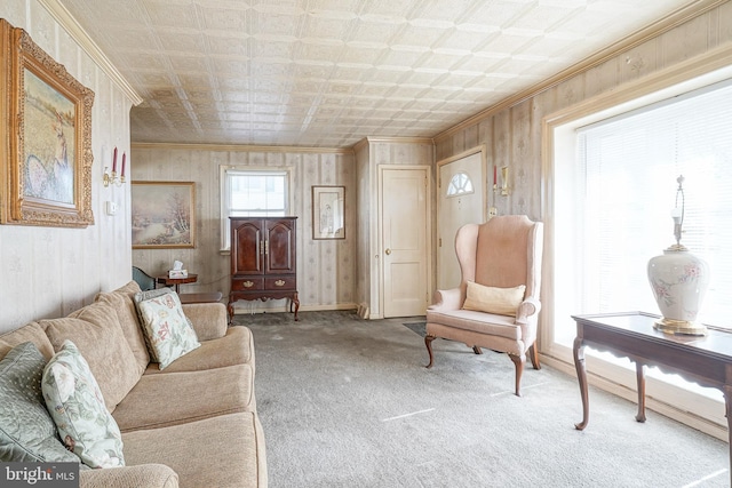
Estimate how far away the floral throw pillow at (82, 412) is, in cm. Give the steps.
Edges: (64, 341), (122, 467)
Real span ~ 39.5 cm
Span in pixels = sqrt((122 - 64)**2 + (467 - 341)**2) = 139 px
Focal length ~ 400 px
Distance from the camera = focal length * real span / span in pixels = 400 * 39.5 / 139 = 113.7 cm
